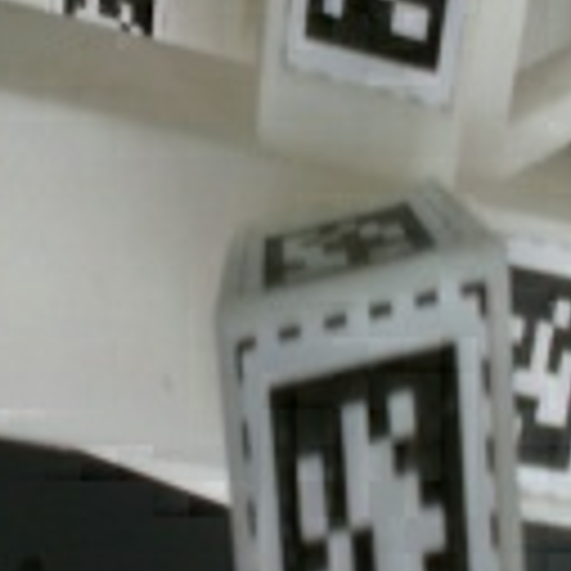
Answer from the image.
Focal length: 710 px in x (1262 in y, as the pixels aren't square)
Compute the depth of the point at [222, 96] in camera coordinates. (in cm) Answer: about 11.1 cm
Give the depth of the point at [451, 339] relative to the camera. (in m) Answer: about 0.071 m
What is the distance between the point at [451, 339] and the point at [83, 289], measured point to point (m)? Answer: about 0.056 m
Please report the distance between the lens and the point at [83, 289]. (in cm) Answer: about 10.3 cm
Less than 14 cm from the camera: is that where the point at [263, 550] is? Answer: yes
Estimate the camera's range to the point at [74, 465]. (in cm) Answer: about 22.5 cm
